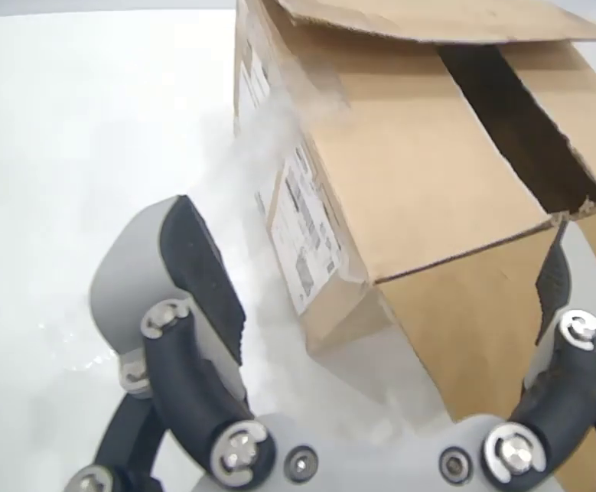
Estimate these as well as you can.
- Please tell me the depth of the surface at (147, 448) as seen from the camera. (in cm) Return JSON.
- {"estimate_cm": 8.6}
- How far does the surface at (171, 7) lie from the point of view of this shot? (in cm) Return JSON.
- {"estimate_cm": 139.5}
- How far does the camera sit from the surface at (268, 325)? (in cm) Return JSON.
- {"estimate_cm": 30.2}
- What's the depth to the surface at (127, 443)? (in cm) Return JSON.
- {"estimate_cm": 8.2}
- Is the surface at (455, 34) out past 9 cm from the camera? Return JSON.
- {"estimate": true}
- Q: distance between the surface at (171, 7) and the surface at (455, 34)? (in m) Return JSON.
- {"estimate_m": 1.536}
